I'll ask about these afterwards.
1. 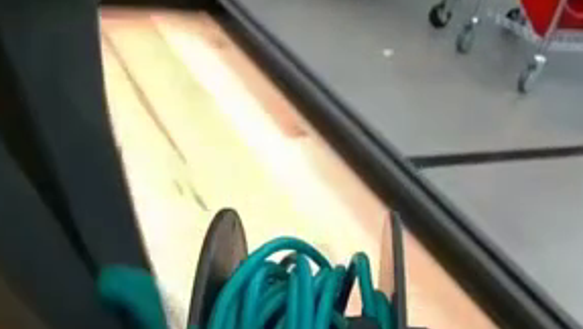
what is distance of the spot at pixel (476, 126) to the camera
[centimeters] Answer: 246 cm.
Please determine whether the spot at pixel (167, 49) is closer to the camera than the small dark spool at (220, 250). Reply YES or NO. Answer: NO
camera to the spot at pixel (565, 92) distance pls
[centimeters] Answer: Maybe 300 cm.
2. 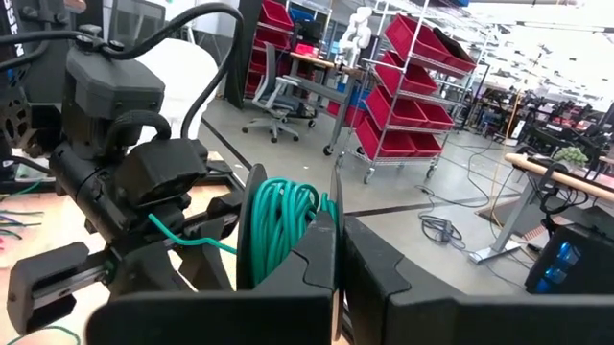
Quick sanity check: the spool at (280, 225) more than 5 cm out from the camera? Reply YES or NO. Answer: YES
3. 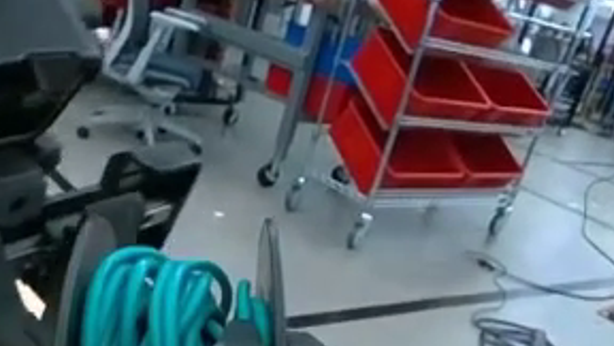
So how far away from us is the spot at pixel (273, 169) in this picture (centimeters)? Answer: Approximately 355 cm.
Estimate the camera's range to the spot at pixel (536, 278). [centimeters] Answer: About 340 cm.
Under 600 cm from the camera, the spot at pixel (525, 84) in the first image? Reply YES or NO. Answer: YES
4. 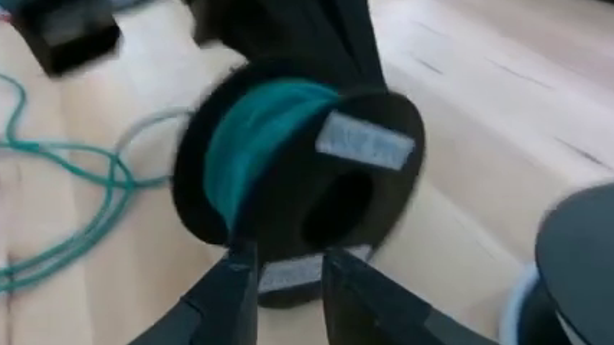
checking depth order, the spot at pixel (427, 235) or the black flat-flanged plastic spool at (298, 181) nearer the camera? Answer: The black flat-flanged plastic spool at (298, 181) sits closer.
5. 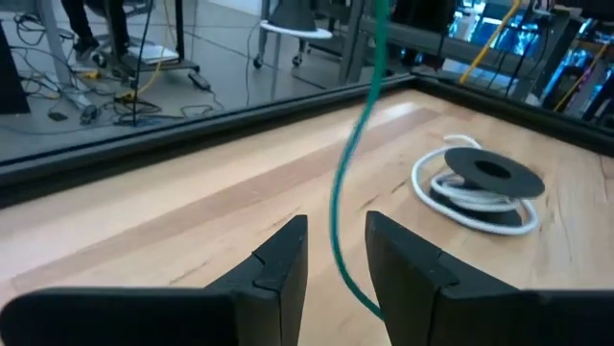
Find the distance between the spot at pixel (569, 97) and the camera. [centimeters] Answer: Depth: 307 cm.
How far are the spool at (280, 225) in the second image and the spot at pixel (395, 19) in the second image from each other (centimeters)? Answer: It comes to 319 cm.
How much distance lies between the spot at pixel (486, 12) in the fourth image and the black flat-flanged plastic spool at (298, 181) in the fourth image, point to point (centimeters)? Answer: Estimated: 24 cm.
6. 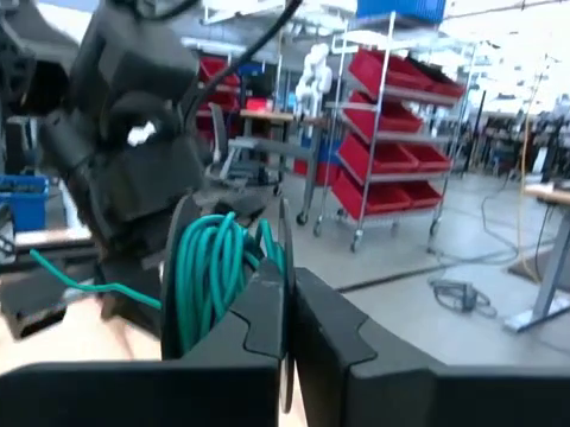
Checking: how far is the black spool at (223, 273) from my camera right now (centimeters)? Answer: I'd say 11 cm.
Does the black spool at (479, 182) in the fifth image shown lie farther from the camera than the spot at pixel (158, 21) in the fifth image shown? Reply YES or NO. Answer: NO
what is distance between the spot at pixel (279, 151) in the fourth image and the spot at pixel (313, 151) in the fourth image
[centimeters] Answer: Just about 1 cm.
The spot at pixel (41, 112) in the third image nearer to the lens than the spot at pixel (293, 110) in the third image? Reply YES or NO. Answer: YES
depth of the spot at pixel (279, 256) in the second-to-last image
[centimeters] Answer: I'd estimate 7 cm.
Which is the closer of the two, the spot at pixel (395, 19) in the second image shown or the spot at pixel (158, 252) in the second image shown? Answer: The spot at pixel (158, 252) in the second image shown sits closer.
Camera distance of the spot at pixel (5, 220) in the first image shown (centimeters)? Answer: Approximately 9 cm.
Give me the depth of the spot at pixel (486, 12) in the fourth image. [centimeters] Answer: I'd say 30 cm.
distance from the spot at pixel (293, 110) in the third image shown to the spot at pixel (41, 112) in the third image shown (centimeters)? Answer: Roughly 334 cm in a straight line.
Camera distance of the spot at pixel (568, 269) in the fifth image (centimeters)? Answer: Estimated at 19 cm.
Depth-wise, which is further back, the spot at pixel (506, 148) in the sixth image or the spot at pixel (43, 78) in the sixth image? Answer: Farther: the spot at pixel (506, 148) in the sixth image
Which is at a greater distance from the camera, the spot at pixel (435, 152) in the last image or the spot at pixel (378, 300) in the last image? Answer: I think the spot at pixel (435, 152) in the last image.
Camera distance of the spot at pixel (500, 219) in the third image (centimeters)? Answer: About 396 cm from the camera.
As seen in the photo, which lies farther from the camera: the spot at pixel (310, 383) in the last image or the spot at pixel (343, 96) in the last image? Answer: I'd go with the spot at pixel (343, 96) in the last image.
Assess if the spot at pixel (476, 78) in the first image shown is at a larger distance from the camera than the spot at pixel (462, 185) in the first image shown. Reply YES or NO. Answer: YES
